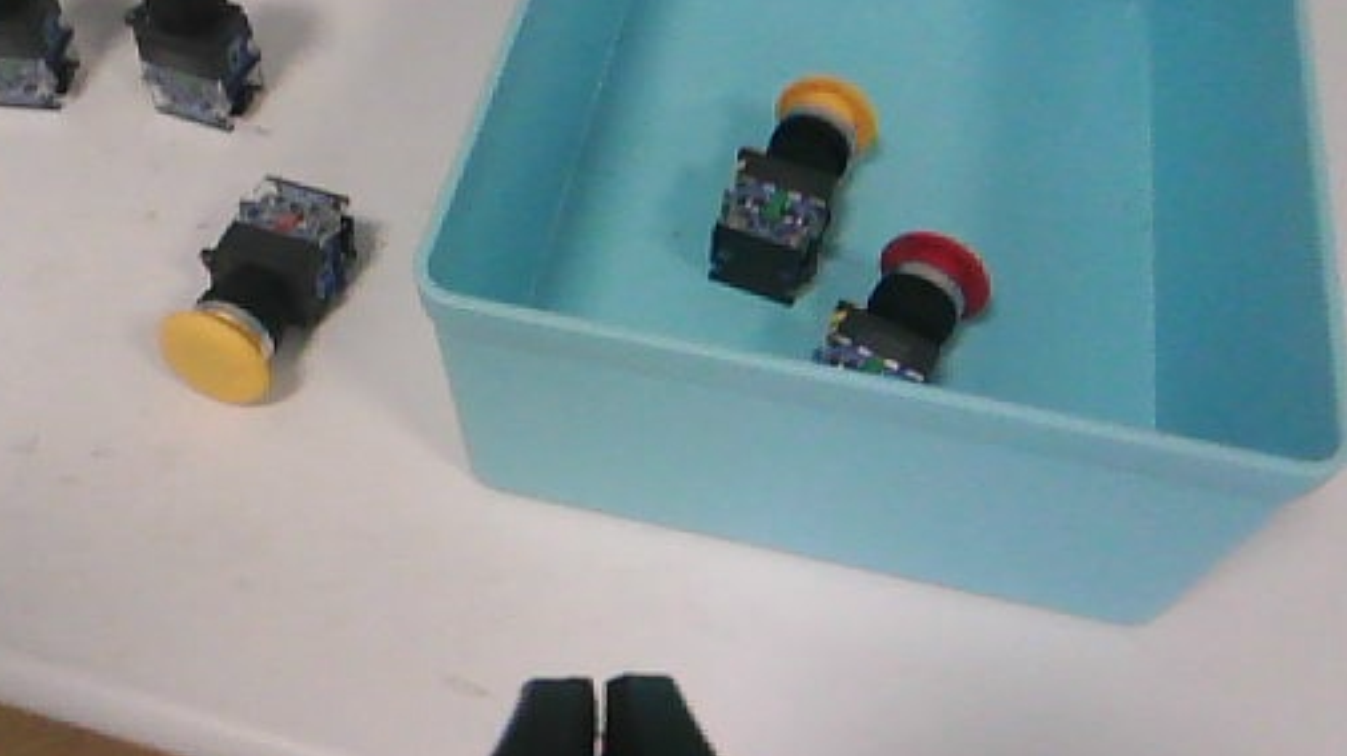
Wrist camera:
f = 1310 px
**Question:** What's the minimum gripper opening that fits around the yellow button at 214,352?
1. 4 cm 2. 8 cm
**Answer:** 1.

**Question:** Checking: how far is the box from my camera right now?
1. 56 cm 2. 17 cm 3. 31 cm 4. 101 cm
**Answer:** 1.

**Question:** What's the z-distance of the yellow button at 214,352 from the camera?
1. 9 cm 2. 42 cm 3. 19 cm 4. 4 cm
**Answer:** 2.

